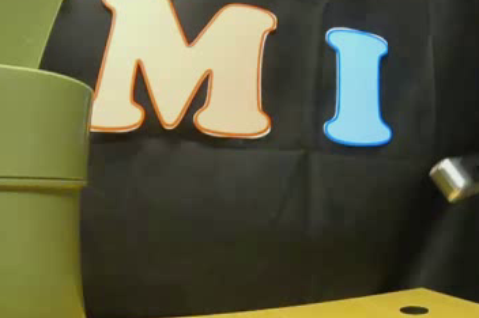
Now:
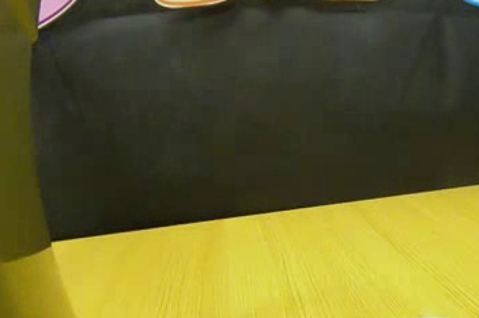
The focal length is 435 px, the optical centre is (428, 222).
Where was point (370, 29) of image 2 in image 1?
[249, 164]
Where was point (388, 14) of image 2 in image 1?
[264, 151]
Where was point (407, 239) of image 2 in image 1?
out of view
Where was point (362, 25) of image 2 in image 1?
[242, 160]
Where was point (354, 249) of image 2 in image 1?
out of view
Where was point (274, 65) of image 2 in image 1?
[170, 192]
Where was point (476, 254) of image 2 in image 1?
out of view
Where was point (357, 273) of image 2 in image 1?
out of view
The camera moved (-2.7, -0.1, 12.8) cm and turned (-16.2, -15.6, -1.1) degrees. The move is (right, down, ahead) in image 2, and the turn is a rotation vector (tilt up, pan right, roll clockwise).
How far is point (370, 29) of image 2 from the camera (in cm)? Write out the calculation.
Match in image 1: (249, 164)
Lens distortion: too large to triangulate
Depth ≈ 56.6 cm
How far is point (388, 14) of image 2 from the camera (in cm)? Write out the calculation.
Match in image 1: (264, 151)
Lens distortion: too large to triangulate
Depth ≈ 56.9 cm
